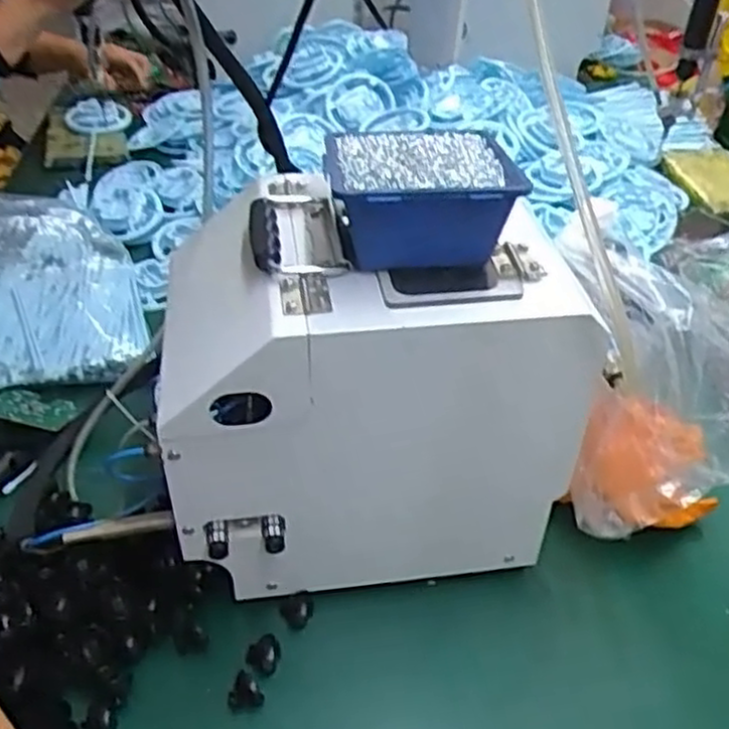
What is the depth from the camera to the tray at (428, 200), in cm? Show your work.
Opposite edges: (329, 187), (531, 187)
Real size parallel to the image plane: about 13.6 cm
Size in pixels = 531 - 329 = 202 px
Focal length: about 770 px
Distance = focal length * real size / size in pixels = 770 * 13.6 / 202 = 51.8 cm
